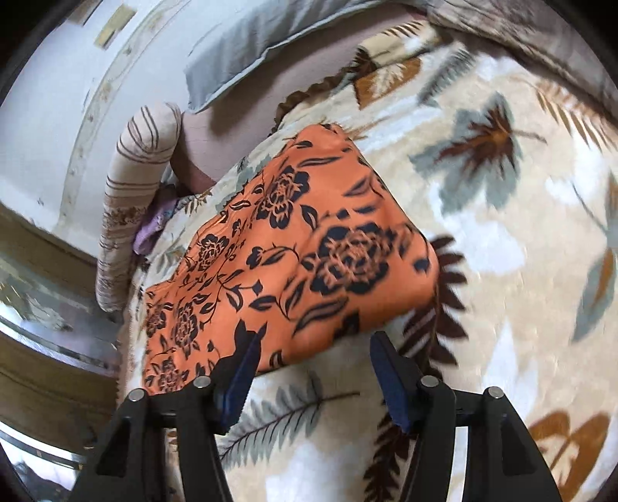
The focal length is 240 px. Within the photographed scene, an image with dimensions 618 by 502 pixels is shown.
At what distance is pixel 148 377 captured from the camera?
29.5 centimetres

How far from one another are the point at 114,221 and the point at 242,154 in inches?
14.21

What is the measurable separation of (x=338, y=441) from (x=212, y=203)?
49.0cm

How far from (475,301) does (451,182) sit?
0.11m

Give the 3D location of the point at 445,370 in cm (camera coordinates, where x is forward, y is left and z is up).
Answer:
(13.2, -8.9, -6.6)

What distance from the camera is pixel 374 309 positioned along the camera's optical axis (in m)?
0.15

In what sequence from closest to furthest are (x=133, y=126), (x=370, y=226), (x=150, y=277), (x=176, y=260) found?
(x=370, y=226), (x=133, y=126), (x=176, y=260), (x=150, y=277)

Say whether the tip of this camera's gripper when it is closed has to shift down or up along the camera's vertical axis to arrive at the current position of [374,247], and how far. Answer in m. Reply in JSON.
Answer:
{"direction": "up", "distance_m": 0.055}

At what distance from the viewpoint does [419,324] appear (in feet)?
0.52

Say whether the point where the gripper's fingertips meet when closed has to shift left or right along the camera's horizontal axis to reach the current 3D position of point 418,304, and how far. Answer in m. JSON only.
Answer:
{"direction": "right", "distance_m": 0.069}

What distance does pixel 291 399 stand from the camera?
19.2cm

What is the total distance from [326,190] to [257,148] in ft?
1.04

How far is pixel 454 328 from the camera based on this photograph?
0.14m

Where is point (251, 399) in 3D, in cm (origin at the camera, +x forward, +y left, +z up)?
(21.8, 6.5, -13.4)

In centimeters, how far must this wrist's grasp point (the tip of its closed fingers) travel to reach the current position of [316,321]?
3.4

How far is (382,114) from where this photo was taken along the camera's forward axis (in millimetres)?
266

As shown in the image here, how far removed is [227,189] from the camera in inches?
17.66

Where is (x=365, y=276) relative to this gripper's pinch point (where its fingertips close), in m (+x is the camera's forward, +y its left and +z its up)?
(0.036, -0.035, 0.034)

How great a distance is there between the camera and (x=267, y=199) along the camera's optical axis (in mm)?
261

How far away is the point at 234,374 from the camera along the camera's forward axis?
0.273 ft

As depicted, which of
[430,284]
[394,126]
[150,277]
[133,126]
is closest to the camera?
[430,284]

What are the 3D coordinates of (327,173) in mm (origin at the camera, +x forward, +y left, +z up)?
(218, -14, 96)

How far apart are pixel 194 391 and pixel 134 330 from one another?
71.9 centimetres

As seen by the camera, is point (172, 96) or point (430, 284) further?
point (172, 96)

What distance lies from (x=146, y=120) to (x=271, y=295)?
1.625ft

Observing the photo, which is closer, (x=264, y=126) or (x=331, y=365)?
(x=331, y=365)
